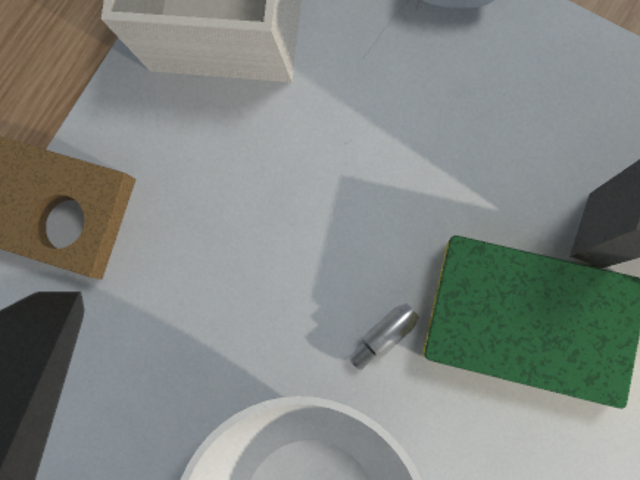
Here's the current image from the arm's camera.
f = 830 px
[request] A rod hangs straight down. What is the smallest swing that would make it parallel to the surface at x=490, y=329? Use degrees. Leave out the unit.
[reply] 90
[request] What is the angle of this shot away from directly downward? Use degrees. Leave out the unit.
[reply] 8
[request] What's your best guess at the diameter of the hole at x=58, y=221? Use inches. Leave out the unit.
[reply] 1.3
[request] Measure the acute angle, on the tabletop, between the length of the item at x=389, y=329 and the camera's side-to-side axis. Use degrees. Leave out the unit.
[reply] 42
